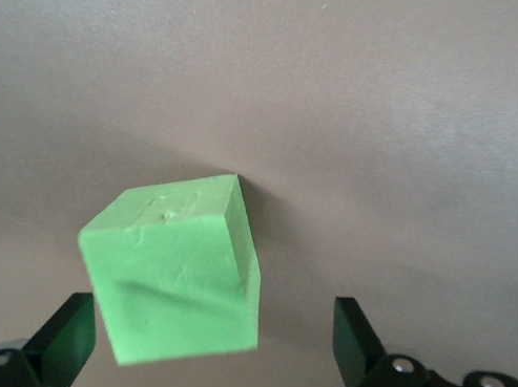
vertical aim offset for the green block, gripper frame:
0.028 metres up
the green block left-right offset:
0.017 metres left
the green block distance from lens:
0.157 metres
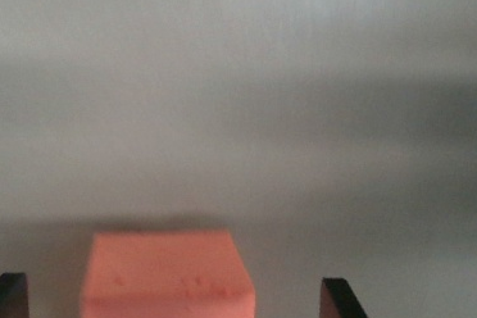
vertical aim offset for the orange block, gripper frame:
0.001 metres up
the orange block left-right offset:
0.003 metres left
the orange block distance from lens:
0.163 metres
